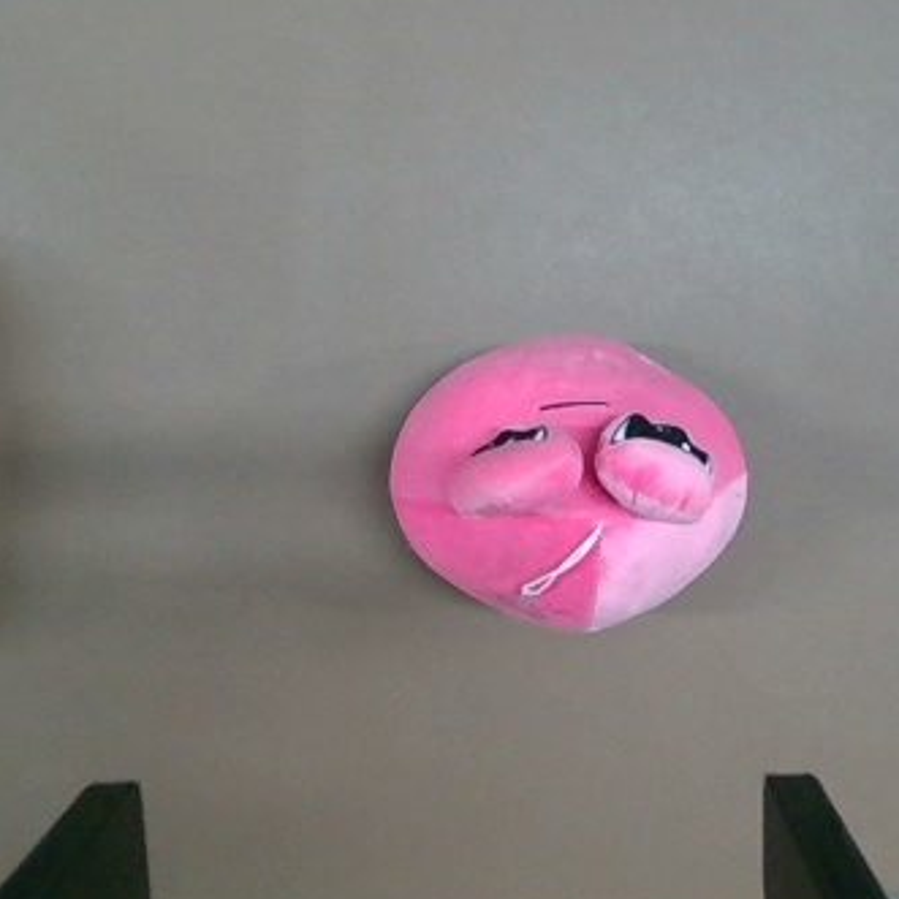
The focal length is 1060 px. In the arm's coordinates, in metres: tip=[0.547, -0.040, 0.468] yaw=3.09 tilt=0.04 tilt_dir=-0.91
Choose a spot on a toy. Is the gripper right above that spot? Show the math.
Toy: at (569, 479)
Spot straight below the gripper: (510, 494)
Offset right in the image: about 0.025 m
Offset up in the image: about 0.006 m
Image right, in the arm's axes = (cos(yaw), sin(yaw)) = (cos(3.09), sin(3.09)) = (-0.999, 0.052)
Image up, in the arm's axes = (-sin(yaw), cos(yaw)) = (-0.052, -0.999)
Move = offset right * image right + offset up * image up = 0.025 * (-0.999, 0.052) + 0.006 * (-0.052, -0.999) = (-0.025, -0.005) m
Target = tip + move = (0.547, -0.040) + (-0.025, -0.005) = (0.522, -0.045) m
Distance to move = sqrt((-0.025)^2 + (-0.005)^2) = 0.025 m
Lined up (within 0.02 m)? 0.025 >= 0.02, so no
